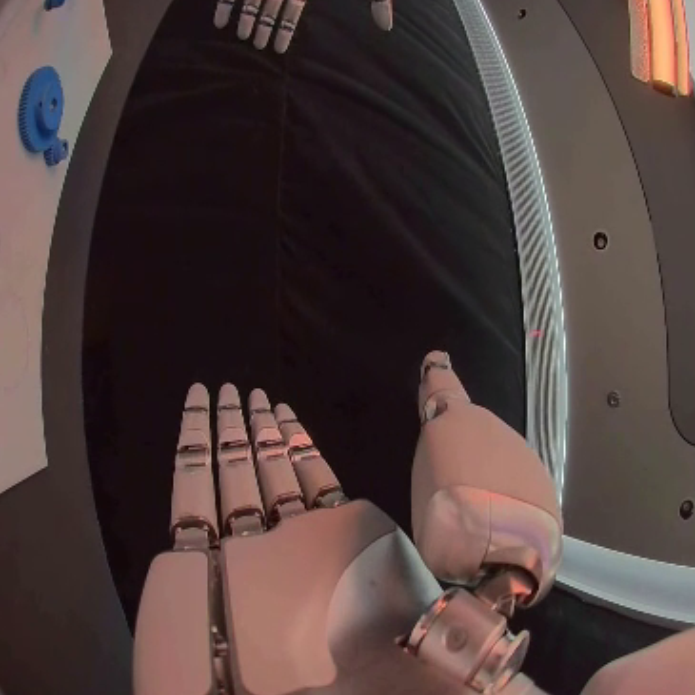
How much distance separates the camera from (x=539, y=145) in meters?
1.243

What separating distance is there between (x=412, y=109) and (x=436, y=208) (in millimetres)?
429

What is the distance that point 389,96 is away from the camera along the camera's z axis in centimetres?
90.3

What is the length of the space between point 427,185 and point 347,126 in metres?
0.382

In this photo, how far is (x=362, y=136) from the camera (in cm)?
80.6

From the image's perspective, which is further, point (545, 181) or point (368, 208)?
point (545, 181)

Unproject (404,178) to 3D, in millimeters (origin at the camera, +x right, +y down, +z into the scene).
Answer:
(217, -521, 885)

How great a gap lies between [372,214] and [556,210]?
1396 mm

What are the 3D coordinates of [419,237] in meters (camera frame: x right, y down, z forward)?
(0.266, -0.328, 0.890)

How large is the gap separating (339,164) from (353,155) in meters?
0.074

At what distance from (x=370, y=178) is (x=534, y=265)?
1181 mm

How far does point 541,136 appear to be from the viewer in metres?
1.217

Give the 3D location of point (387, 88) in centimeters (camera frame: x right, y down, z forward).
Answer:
(17.3, -92.0, 90.5)

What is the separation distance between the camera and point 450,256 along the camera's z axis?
96.8 cm

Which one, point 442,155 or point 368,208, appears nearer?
point 368,208

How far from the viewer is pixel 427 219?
92.0 centimetres

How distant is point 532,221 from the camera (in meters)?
1.328

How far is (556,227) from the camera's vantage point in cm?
125.2

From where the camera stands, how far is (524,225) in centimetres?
134.1

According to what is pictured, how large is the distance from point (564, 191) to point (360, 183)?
1.447 metres
